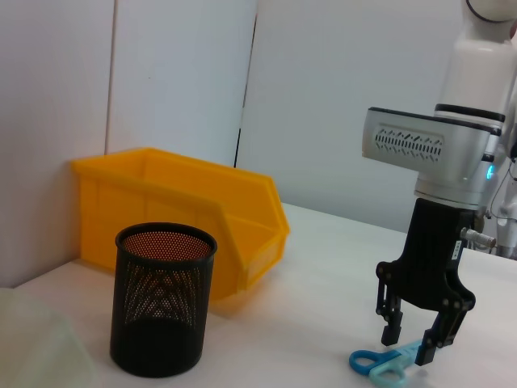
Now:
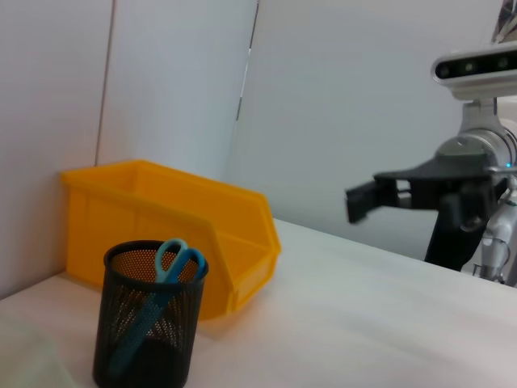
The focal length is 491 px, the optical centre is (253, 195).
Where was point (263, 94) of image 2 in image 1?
[268, 80]
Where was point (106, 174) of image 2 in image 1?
[115, 161]
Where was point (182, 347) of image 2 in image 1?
[194, 324]
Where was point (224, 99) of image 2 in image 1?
[230, 85]
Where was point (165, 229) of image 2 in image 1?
[174, 212]
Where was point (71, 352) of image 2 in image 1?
[88, 332]
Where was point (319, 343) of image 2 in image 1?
[329, 319]
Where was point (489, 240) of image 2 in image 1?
[504, 220]
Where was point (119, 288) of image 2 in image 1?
[131, 267]
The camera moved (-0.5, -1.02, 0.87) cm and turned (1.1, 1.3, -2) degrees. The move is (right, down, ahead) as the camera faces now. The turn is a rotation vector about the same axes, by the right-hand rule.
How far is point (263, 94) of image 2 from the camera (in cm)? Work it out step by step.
Same point in image 1: (268, 80)
Lens distortion: small
Corrected for the turn = (268, 80) rotated by (-1.1, -1.3, 2) degrees = (261, 90)
Disparity in y = 90 - 94 = -4 px, too small to triangulate
Depth ~ 92.0 cm
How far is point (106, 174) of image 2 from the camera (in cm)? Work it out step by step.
Same point in image 1: (115, 161)
Lens distortion: small
Corrected for the turn = (115, 161) rotated by (-1.1, -1.3, 2) degrees = (104, 165)
Disparity in y = 165 - 174 = -9 px, too small to triangulate
Depth ~ 57.9 cm
